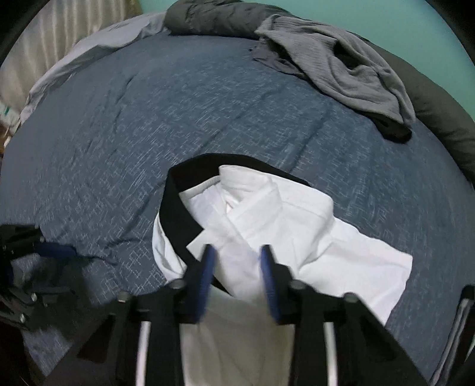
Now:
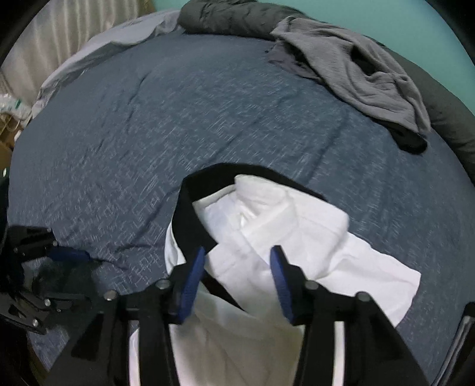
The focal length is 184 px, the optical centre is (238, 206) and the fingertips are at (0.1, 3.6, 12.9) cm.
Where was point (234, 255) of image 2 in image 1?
[221, 239]
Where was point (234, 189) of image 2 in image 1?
[219, 180]
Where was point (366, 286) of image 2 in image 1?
[356, 270]
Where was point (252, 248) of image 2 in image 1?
[238, 232]
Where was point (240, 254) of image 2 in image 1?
[226, 238]
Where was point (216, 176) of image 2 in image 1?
[201, 166]
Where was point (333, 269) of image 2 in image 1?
[321, 253]
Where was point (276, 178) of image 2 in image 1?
[260, 167]
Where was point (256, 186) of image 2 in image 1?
[240, 175]
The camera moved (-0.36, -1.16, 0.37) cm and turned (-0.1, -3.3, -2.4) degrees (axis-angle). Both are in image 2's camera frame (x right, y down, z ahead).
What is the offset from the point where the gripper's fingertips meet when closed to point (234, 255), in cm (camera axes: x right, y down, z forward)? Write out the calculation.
In image 1: (221, 239)
Lens distortion: small
Corrected for the turn = (221, 239) rotated by (0.1, 3.3, 2.4) degrees = (230, 238)
Shift in y = 238 − 255 = -17 px
Pixels from centre = 238 − 206 = 32 px
Depth = (focal length × move down − pixels from centre × move ahead) / shift = (184 × (-1.16) − 32 × 0.37) / (-17) = (-213.44 − 11.84) / (-17) = -225.28 / (-17) = 13.3 cm
Right of the camera = (x − centre x) × depth / focal length = (234 − 238) × 13.3 / 184 = -0.3 cm
Down from the camera = (y − centre y) × depth / focal length = (255 − 206) × 13.3 / 184 = 3.5 cm
From the fingertips = (right, down, depth) − fingertips = (-0.3, 3.5, 13.3) − (0.1, 3.6, 12.9) = (-0.4, -0.1, 0.4) cm
Between the fingers? yes
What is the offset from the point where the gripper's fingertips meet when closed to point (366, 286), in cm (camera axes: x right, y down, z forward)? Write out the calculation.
In image 1: (356, 270)
Lens distortion: too large to triangulate
Estimated depth ≈ 14.3 cm
Right of the camera ≈ 13.2 cm
Down from the camera ≈ 8.3 cm
From the fingertips = (right, down, depth) − fingertips = (13.2, 8.3, 14.3) − (0.1, 3.6, 12.9) = (13.1, 4.7, 1.4) cm
Between the fingers? no
